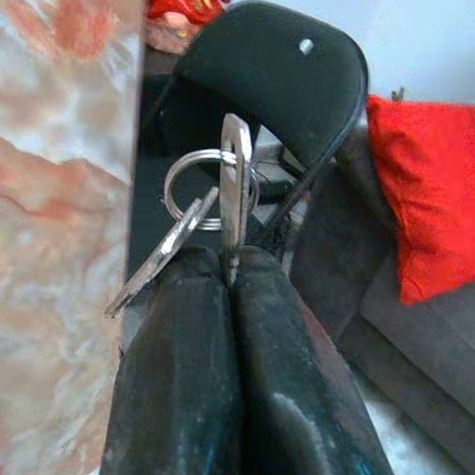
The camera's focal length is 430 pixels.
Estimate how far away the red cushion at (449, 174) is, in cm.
73.8
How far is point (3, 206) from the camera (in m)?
0.280
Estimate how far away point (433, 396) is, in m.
0.831
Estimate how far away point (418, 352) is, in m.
0.807
